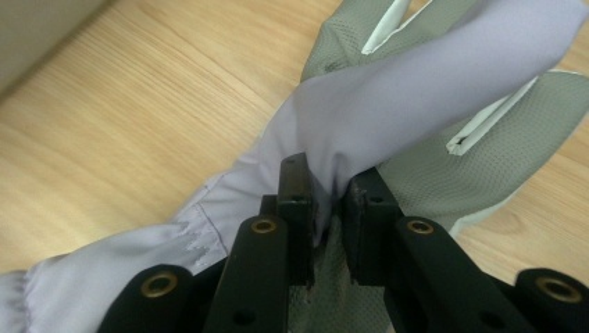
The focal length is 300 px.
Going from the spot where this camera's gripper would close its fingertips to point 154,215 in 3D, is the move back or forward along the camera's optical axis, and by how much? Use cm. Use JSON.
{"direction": "forward", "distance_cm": 3.5}

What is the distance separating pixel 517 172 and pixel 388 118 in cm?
6.0

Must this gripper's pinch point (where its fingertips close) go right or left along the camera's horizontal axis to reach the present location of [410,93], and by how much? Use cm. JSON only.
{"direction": "right", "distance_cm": 1.8}

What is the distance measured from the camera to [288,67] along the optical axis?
0.181 metres

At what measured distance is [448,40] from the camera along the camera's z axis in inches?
2.71

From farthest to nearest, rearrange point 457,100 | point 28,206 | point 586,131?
point 586,131 > point 28,206 > point 457,100

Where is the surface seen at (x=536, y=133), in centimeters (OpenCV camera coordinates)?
(8.2, -1.1, 10.1)

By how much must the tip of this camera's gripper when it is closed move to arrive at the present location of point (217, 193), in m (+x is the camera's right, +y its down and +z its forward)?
(-0.037, 0.004, 0.000)

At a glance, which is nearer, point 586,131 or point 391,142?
point 391,142

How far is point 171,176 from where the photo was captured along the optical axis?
0.155 m

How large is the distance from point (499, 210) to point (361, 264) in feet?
0.390

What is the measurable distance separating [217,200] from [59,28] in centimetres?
15.3

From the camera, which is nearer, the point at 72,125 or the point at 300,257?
the point at 300,257

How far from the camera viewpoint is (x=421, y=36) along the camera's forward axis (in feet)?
0.413

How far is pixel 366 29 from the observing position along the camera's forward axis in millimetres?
127

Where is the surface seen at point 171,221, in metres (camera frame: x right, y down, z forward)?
(-0.059, 0.026, 0.144)

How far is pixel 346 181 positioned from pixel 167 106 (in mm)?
127

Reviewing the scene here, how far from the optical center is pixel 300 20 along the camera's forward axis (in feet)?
0.637

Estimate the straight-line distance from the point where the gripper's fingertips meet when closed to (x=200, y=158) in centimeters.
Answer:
7.5

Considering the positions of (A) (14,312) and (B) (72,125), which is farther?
(B) (72,125)

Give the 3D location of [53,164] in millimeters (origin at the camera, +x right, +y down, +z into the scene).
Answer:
(-125, -1, 155)

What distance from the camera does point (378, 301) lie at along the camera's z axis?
0.278 feet

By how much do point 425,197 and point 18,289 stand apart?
6.11 inches

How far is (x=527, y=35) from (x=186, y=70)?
0.163 meters

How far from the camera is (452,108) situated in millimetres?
70

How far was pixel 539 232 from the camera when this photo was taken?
0.491 ft

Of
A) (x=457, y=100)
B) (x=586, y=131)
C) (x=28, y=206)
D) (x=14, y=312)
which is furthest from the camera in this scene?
(x=586, y=131)
